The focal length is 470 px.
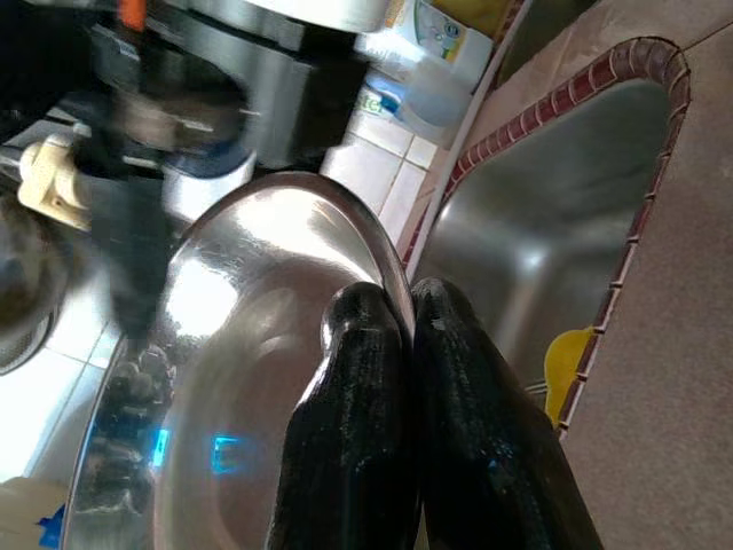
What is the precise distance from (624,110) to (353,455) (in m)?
0.30

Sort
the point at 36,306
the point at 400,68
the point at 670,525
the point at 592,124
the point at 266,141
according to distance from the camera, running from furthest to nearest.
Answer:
1. the point at 400,68
2. the point at 36,306
3. the point at 592,124
4. the point at 266,141
5. the point at 670,525

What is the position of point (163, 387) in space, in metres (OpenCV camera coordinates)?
(-0.091, 0.050, 0.204)

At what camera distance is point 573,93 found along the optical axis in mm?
302

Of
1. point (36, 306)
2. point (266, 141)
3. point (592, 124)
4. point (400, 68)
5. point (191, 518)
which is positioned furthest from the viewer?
point (400, 68)

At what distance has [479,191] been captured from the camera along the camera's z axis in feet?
1.53

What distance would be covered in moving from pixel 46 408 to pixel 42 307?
0.13 m

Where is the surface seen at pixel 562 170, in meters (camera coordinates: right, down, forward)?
(0.159, -0.085, 0.379)

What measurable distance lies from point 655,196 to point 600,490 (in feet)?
0.36

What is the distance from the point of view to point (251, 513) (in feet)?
0.54

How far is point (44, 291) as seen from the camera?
450 millimetres

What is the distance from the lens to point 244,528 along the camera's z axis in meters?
0.16

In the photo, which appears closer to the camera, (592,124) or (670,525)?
(670,525)

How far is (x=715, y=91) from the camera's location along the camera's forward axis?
17.3 centimetres

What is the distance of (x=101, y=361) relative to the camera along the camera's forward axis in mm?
519

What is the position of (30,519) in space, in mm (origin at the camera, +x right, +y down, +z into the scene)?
(-305, 222, 420)

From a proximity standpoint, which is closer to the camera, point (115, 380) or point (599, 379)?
point (599, 379)

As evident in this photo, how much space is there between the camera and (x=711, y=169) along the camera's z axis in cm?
15.8

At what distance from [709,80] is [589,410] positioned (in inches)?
5.31

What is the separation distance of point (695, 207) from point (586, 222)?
287 millimetres

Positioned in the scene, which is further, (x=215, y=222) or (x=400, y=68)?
(x=400, y=68)

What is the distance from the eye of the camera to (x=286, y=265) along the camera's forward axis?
0.560 feet

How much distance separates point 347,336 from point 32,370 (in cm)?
56.8
